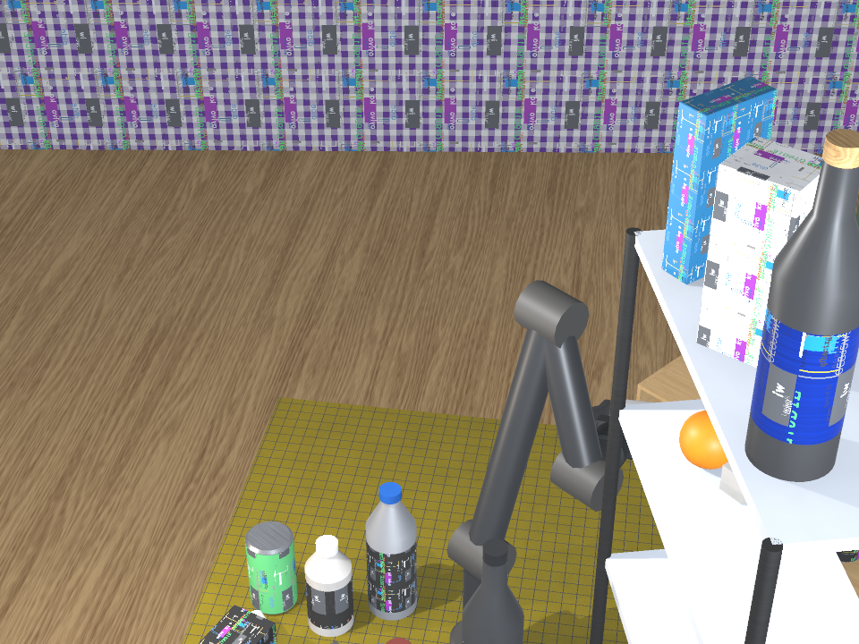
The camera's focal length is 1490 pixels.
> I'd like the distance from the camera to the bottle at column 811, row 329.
1.15 m
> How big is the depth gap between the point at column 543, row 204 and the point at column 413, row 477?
2.37 m
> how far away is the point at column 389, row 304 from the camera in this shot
4.23 m
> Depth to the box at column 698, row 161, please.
1.40 m
